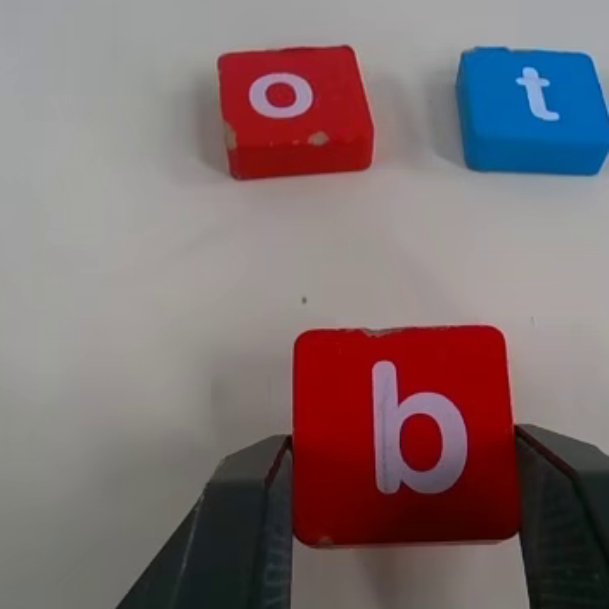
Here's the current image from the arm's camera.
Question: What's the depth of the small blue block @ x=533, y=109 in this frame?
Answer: about 151 millimeters

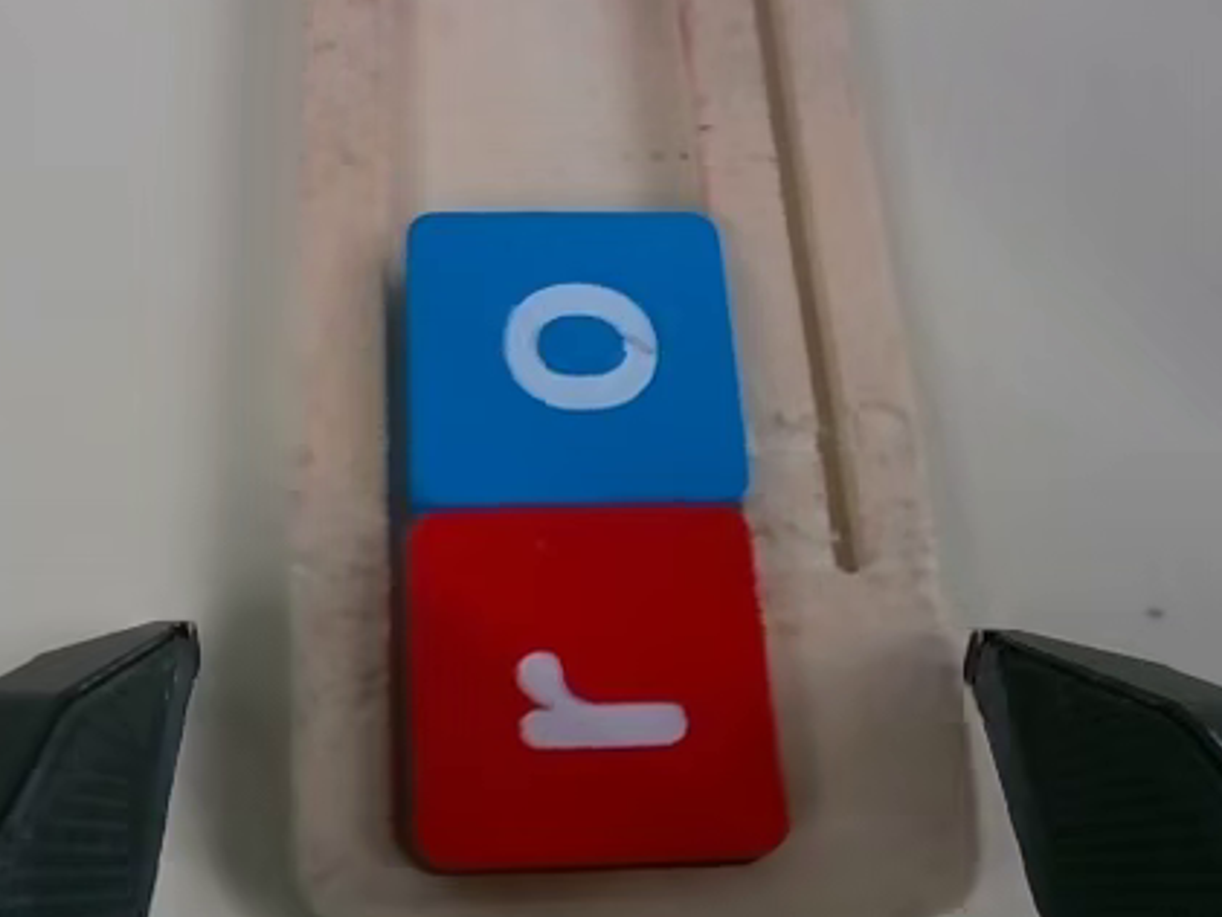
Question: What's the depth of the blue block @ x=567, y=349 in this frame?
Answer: about 106 millimeters

